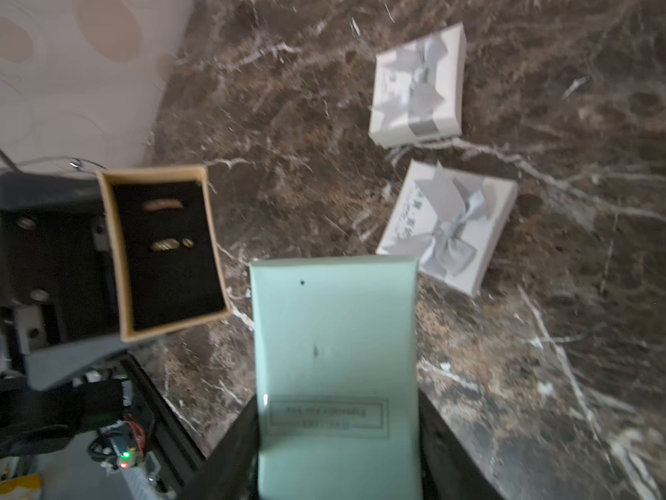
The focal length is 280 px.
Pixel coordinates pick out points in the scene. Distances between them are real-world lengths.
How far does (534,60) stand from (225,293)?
0.276 m

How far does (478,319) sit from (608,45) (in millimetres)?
201

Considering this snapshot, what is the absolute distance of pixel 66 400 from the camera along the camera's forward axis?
380 millimetres

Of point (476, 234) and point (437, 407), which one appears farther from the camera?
point (437, 407)

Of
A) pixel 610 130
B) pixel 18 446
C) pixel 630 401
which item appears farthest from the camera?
pixel 18 446

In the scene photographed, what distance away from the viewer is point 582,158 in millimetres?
188

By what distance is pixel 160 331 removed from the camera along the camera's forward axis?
0.139 meters

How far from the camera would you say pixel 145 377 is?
0.447 metres

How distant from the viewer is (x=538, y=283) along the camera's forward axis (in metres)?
0.190

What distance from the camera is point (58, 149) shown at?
21.34 inches

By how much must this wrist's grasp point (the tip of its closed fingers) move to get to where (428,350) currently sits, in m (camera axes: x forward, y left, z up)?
(0.127, -0.074, -0.024)

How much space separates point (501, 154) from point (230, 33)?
19.54 inches

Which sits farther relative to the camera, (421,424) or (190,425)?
(190,425)

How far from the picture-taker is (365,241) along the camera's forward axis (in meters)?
0.271

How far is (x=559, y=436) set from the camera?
0.564ft

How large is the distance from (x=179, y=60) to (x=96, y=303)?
58.5cm

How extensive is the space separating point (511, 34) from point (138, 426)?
0.621 metres

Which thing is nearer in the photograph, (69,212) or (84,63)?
(69,212)

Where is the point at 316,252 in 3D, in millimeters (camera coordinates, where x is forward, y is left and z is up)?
(302, 17, -2)

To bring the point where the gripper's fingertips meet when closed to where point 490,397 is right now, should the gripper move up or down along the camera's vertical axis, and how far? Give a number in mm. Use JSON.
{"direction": "down", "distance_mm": 46}

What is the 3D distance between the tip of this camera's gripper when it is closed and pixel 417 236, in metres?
0.135

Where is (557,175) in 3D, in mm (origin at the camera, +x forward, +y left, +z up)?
(195, -159, 49)

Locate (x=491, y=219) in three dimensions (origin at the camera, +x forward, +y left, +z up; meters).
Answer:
(0.179, -0.103, 0.018)

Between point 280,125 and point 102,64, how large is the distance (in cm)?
47.2

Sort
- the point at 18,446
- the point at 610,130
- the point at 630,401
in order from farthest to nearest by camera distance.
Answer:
the point at 18,446
the point at 610,130
the point at 630,401

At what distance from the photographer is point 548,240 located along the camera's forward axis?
0.191 m

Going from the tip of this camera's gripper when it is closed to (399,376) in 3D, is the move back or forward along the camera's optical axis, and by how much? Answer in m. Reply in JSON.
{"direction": "back", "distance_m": 0.019}
